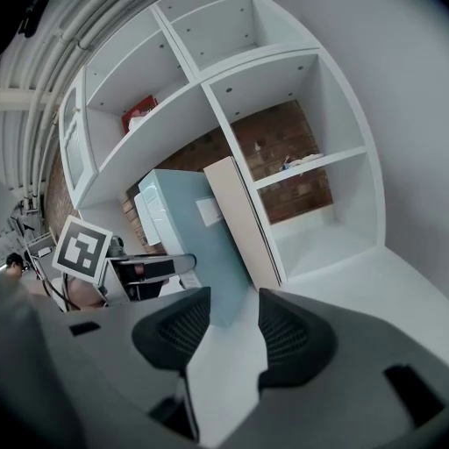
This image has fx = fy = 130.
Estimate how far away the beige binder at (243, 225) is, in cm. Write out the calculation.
Physical size ≈ 6.4 cm
Endpoints: (230, 231), (259, 219)
Size in pixels = √((259 - 230)² + (231 - 219)²) = 31 px
Depth = focal length × physical size / size in pixels = 130 × 6.4 / 31 = 26.8 cm
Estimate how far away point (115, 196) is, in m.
0.56
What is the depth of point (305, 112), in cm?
33.9
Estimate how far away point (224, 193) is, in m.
0.25
